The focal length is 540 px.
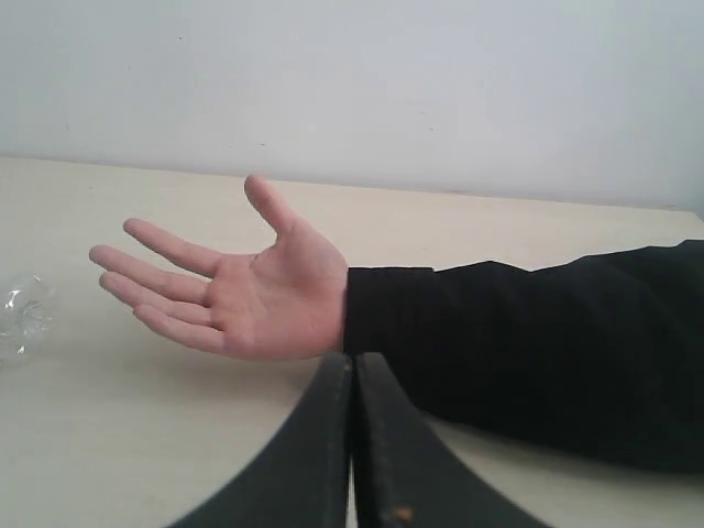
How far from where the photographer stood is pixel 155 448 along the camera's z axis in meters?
0.339

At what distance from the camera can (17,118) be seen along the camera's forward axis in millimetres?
678

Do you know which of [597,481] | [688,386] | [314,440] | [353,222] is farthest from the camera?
[353,222]

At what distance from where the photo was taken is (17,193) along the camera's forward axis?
608mm

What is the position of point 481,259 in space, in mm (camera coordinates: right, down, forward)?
(134, 17, 557)

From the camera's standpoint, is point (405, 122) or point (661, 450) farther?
point (405, 122)

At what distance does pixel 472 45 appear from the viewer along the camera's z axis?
23.93 inches

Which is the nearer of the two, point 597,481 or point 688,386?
point 688,386

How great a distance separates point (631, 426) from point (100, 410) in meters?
0.327

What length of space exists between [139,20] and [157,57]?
4.2cm

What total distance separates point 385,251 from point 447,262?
0.063 m

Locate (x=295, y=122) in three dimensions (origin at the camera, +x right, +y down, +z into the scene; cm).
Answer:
(-6.8, -14.7, 66.7)

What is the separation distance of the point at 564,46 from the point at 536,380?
17.17 inches

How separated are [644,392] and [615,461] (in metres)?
0.053

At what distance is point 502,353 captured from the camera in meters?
0.313

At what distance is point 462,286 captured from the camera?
0.331m

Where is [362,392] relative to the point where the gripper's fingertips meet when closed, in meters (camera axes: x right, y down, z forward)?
(0.001, -0.007, -0.023)

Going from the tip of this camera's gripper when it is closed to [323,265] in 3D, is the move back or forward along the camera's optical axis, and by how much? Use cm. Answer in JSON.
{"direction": "forward", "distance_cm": 21.0}

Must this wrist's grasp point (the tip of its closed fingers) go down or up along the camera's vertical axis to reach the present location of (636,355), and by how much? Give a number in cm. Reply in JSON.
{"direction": "down", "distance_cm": 3.0}

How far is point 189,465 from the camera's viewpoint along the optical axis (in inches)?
13.02

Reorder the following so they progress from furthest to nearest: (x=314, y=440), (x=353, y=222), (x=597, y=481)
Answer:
(x=353, y=222) → (x=597, y=481) → (x=314, y=440)

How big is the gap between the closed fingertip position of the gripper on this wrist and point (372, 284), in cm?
21.4

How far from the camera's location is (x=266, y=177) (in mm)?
709

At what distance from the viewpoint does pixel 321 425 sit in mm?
86

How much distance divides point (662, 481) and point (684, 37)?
476mm

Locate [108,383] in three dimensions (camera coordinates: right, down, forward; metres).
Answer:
(-0.168, 0.098, 0.381)

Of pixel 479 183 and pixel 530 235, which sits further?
pixel 479 183
